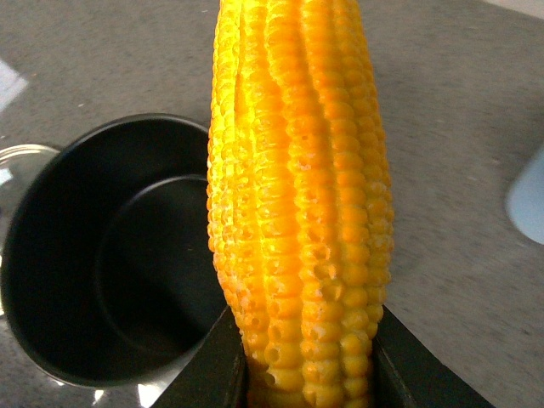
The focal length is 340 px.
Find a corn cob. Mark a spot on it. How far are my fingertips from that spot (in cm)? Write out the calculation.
Where the fingertips would meet: at (298, 284), depth ~ 10.0 cm
Corn cob: at (297, 195), depth ~ 7.0 cm
Ahead = object depth - fingertip depth = 7.0 - 10.0 = -3.0 cm
Right of the fingertips ~ -0.3 cm
Down from the fingertips ~ -2.5 cm
Total distance = sqrt(ahead**2 + right**2 + down**2) = sqrt((-3.0)**2 + (-0.3)**2 + (-2.5)**2) = 3.9 cm
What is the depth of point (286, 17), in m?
0.08
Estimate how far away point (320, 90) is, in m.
0.07
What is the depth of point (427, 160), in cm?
27.0
